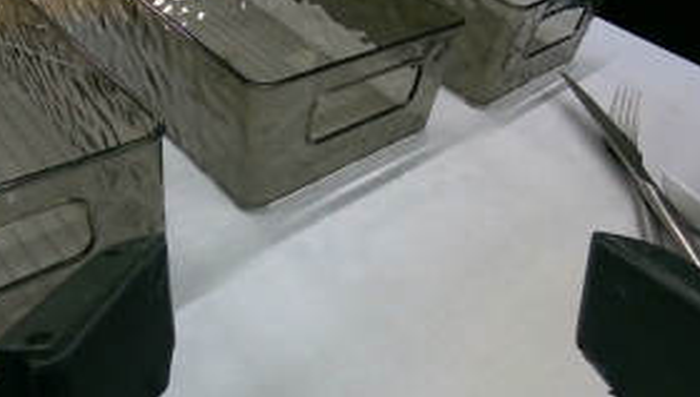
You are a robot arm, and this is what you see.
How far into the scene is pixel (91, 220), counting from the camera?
19.7 cm

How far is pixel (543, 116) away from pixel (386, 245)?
19.7 cm

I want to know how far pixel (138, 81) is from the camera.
31.0 cm

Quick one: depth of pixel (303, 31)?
42.4 cm

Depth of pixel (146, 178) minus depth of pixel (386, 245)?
-7.8 cm

